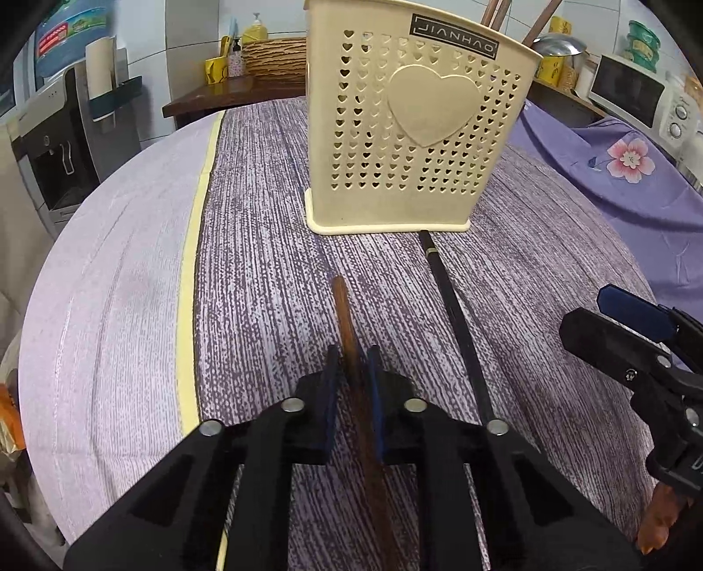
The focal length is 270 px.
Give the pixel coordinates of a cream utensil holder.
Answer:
[418,132]

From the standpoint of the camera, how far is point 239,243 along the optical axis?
0.571ft

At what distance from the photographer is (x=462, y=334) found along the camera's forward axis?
0.468 ft

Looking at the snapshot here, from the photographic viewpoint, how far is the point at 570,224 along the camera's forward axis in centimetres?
25.1

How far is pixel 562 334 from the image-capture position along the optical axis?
8.2 centimetres

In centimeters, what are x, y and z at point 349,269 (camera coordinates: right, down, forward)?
(-0.1, -0.9, 16.8)

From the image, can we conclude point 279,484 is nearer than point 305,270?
Yes

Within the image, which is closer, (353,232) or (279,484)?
(279,484)

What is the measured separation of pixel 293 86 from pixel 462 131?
0.628 meters

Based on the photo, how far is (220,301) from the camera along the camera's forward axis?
0.144 metres

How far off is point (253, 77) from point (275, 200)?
2.300 ft

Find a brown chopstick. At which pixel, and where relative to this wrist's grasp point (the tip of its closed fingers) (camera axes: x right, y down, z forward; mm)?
[345, 316], offset (-3, -17, 13)

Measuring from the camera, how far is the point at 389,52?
94mm

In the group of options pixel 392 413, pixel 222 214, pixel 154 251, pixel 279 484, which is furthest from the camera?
pixel 222 214

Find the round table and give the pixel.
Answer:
[110,286]

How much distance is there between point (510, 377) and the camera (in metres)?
0.128

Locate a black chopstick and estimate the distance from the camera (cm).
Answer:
(453, 308), 15.3 cm

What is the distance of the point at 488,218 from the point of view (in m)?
0.225

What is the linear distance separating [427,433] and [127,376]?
15.1cm

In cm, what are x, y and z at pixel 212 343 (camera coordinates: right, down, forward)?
(-7.3, 3.2, 12.7)

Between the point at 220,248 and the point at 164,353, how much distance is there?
0.082 metres
